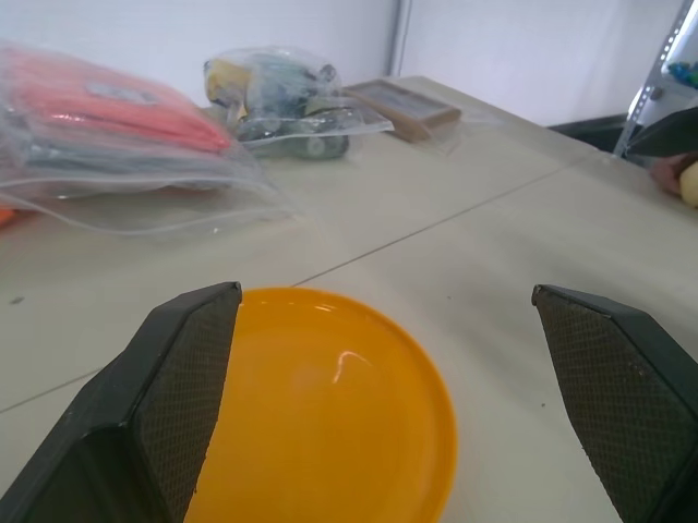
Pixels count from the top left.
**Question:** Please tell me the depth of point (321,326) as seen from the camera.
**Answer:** about 0.303 meters

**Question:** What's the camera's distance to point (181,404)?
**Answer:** about 0.068 meters

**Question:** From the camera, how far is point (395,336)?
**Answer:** about 0.291 meters

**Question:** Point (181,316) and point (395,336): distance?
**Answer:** about 0.227 meters

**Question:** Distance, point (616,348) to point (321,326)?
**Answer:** about 0.241 meters

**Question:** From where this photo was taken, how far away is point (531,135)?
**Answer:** about 0.670 meters

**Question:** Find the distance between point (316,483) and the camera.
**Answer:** about 0.222 meters

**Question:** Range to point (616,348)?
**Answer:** about 0.072 meters

